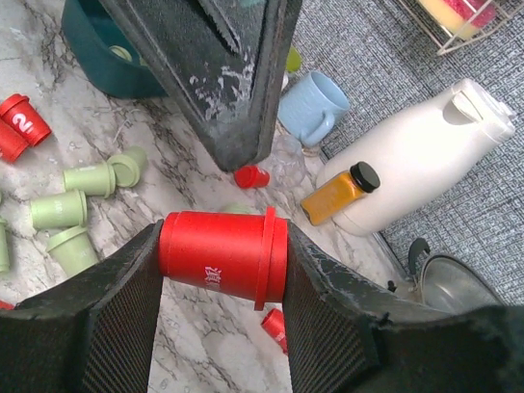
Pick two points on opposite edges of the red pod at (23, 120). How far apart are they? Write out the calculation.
Real size ≈ 2.5 cm
Edge pixels: (14, 128), (36, 111)
Size in the image = √((36 − 14)² + (128 − 111)²) = 28 px
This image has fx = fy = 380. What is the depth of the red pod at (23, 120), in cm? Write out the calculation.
Depth = focal length × real size ÷ size in the image = 380 × 2.5 ÷ 28 = 33.9 cm
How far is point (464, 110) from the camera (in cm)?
43.7
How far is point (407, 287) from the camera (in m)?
0.504
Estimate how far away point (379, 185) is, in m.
0.515
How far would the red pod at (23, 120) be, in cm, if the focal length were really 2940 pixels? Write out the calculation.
Depth = focal length × real size ÷ size in the image = 2940 × 2.5 ÷ 28 = 262.5 cm
